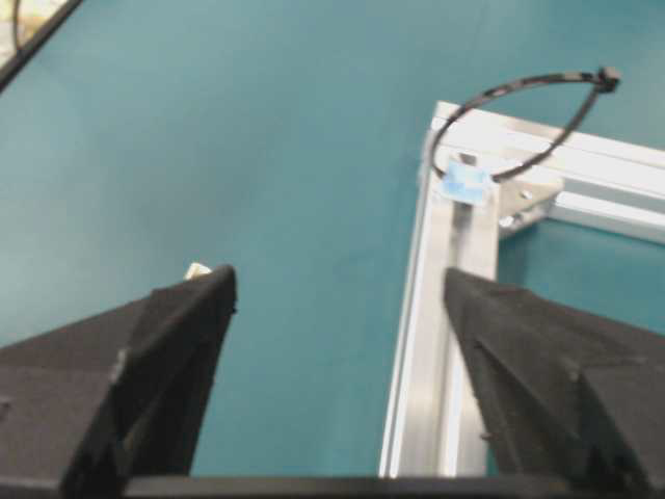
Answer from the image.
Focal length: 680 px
| the spot at (x=629, y=262) camera depth | 29.6 cm. |
| camera range to the spot at (x=137, y=313) | 10.5 cm. |
| the spot at (x=296, y=96) z distance from camera | 33.7 cm. |
| the spot at (x=259, y=43) depth from viewpoint | 36.0 cm. |
